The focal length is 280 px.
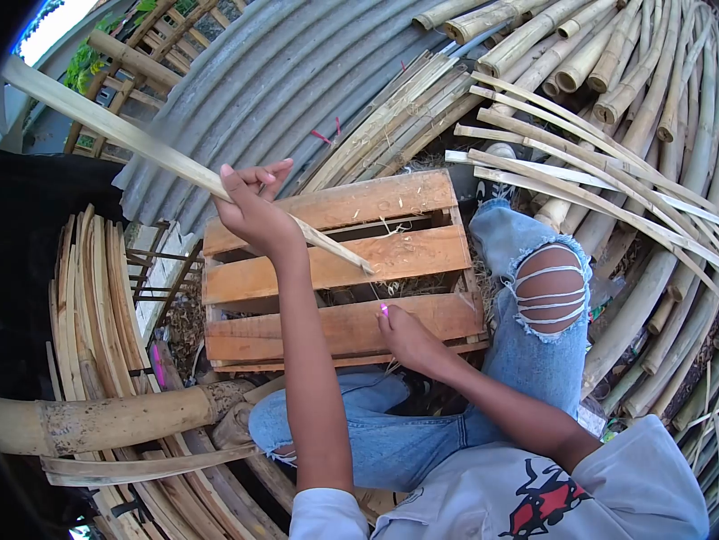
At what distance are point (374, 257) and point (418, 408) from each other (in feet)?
1.93

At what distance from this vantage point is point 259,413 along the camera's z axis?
41.3 cm

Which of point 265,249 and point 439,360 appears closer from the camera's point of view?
point 265,249

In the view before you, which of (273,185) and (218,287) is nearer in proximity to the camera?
(273,185)

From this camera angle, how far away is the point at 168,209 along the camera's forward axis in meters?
0.76

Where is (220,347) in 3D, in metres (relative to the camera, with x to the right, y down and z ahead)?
(-0.308, 0.168, 0.534)

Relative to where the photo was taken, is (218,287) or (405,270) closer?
(405,270)

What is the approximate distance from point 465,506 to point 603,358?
460 millimetres

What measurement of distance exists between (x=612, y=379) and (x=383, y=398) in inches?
31.40

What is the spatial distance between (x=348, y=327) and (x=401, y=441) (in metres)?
0.23

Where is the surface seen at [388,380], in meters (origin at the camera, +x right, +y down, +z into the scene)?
(0.068, 0.270, 0.637)

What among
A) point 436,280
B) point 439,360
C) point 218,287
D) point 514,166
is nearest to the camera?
point 439,360

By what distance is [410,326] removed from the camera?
374mm

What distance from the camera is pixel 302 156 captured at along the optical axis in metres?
0.92

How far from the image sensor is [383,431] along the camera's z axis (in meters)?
0.43

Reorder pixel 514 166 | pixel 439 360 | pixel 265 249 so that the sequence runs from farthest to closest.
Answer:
pixel 514 166 → pixel 439 360 → pixel 265 249

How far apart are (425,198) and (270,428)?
510 millimetres

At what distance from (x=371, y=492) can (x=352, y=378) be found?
30.7cm

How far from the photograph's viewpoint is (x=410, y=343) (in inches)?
13.91

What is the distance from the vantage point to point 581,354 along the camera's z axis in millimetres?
270

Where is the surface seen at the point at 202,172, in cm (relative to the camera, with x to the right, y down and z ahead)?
(-15.4, -9.2, 22.4)

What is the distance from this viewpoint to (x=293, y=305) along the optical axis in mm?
287

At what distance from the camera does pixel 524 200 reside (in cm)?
70.3
